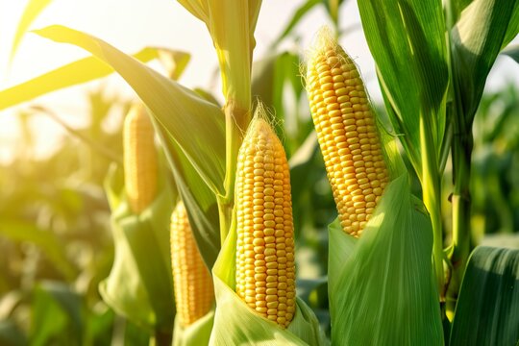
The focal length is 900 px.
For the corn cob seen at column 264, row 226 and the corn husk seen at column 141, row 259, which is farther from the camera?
corn husk

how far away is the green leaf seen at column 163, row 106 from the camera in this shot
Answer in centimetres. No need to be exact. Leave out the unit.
76

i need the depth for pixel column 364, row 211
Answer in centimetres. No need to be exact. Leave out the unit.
71

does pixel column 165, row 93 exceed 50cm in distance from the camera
Yes

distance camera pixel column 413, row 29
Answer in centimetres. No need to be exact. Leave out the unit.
76

